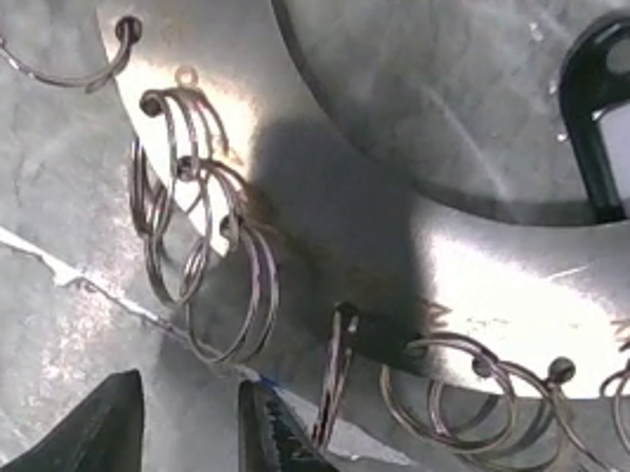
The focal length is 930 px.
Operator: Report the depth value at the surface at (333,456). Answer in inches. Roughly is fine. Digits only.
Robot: 6
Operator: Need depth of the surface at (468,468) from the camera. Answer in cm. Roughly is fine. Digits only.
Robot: 16
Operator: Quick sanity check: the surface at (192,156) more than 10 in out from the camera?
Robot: no
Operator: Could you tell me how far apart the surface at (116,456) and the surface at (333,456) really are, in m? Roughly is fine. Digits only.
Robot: 0.05
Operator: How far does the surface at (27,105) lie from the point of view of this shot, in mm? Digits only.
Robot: 151
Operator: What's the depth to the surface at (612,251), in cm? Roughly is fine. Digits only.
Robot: 15
